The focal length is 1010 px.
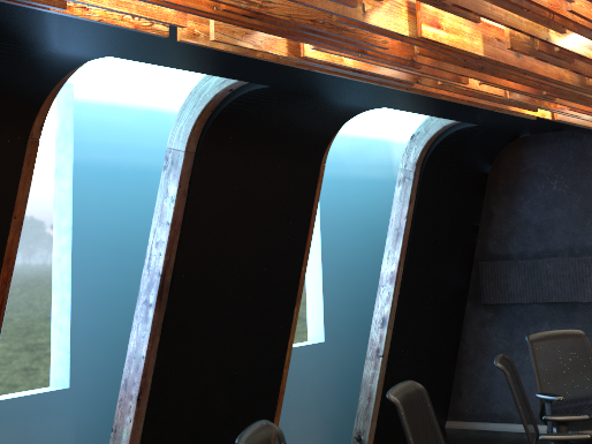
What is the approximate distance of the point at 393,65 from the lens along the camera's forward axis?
18.1ft

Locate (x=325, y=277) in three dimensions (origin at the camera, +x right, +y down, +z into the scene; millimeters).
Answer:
(306, 548, 10598)

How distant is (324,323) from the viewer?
10543 millimetres

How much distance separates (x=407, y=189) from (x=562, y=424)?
357 cm

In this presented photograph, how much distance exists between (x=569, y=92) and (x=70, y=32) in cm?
366

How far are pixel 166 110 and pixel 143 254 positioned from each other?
1.23 meters

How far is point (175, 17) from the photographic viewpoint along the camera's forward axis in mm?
4393

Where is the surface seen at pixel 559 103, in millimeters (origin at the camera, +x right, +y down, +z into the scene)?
(1960, -863, 7403)

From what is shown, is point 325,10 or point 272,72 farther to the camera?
point 272,72

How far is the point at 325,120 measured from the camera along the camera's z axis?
808 centimetres

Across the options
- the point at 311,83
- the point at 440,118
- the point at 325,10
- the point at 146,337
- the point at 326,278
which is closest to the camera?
the point at 325,10

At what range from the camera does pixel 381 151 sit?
460 inches

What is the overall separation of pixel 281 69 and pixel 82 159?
2.36 m

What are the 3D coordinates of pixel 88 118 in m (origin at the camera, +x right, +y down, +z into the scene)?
(-1.62, -0.81, 8.02)

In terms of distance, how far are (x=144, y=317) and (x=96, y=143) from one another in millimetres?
1560

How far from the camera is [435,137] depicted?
386 inches

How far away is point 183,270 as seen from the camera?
7378mm

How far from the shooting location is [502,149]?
11054mm

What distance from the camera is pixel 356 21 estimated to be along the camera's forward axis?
14.6 ft

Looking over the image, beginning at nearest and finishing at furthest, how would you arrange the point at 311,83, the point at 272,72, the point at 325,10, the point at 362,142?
the point at 325,10, the point at 272,72, the point at 311,83, the point at 362,142

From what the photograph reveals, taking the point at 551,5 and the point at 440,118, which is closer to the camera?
the point at 551,5

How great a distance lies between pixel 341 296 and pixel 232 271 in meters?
3.18
